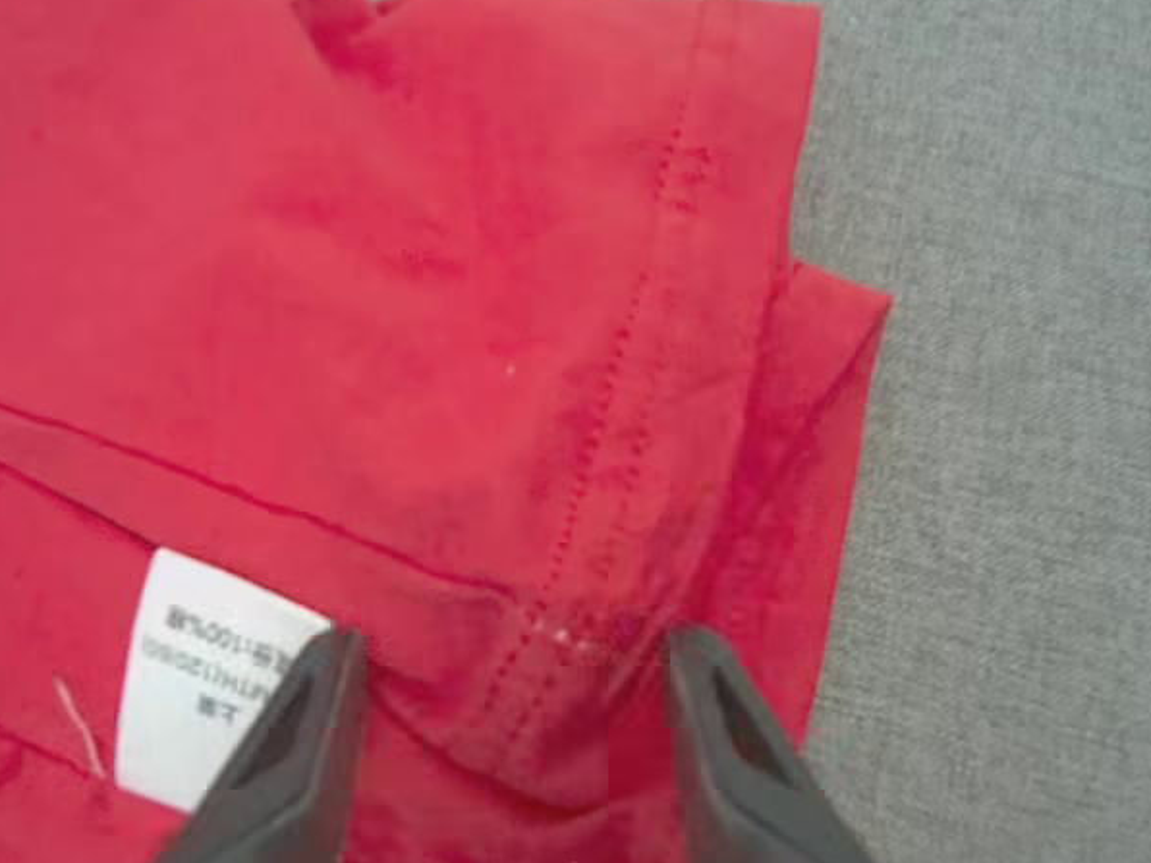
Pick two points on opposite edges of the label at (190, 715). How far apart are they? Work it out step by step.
True size ~ 2.8 cm
Edges: (157, 799), (245, 581)
Size in pixels = sqrt((245 - 157)**2 + (799 - 581)**2) = 235 px
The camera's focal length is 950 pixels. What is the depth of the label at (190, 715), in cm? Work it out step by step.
Distance = focal length * true size / size in pixels = 950 * 2.8 / 235 = 11.3 cm
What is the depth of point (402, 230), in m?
0.118
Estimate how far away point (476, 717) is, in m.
0.103
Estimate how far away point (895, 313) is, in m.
0.133
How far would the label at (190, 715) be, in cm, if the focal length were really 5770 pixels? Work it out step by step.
Distance = focal length * true size / size in pixels = 5770 * 2.8 / 235 = 68.7 cm
